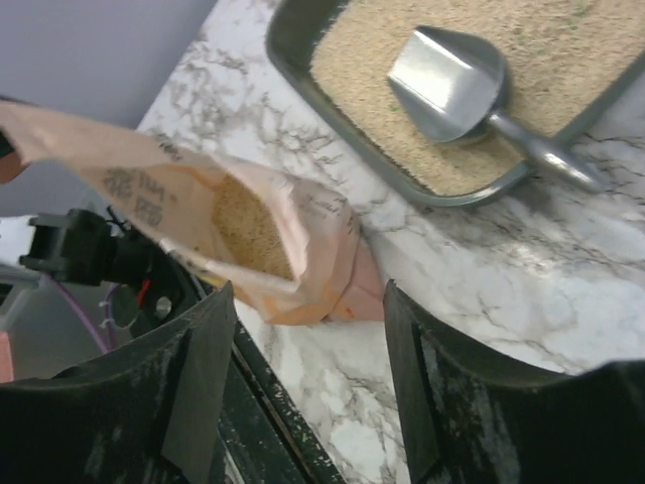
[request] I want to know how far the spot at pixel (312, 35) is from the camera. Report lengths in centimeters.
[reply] The spot at pixel (312, 35) has a depth from the camera of 48.1 centimeters.
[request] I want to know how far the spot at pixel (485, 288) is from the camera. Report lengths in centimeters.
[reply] The spot at pixel (485, 288) has a depth from the camera of 31.8 centimeters.
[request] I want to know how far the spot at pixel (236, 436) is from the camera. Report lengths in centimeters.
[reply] The spot at pixel (236, 436) has a depth from the camera of 41.9 centimeters.
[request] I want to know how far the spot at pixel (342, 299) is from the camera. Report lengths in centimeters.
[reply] The spot at pixel (342, 299) has a depth from the camera of 30.4 centimeters.
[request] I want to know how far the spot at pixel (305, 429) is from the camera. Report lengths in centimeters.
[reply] The spot at pixel (305, 429) has a depth from the camera of 38.2 centimeters.
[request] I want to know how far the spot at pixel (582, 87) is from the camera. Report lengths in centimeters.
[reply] The spot at pixel (582, 87) has a depth from the camera of 30.7 centimeters.
